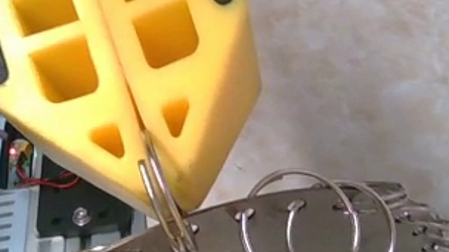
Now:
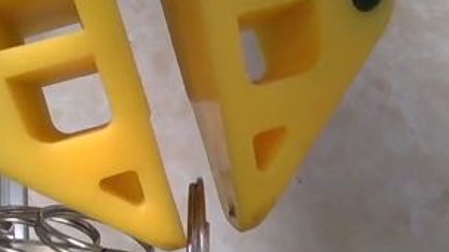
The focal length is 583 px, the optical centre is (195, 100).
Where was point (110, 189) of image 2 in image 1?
moved
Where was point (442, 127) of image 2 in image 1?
out of view
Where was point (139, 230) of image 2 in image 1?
moved
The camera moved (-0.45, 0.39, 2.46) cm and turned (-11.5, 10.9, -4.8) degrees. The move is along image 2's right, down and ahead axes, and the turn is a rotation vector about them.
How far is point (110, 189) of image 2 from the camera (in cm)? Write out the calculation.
Match in image 1: it moved, so can't triangulate
Depth ≈ 7.9 cm
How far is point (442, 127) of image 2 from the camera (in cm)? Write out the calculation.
Match in image 1: out of view, so can't triangulate
Depth ≈ 42.5 cm
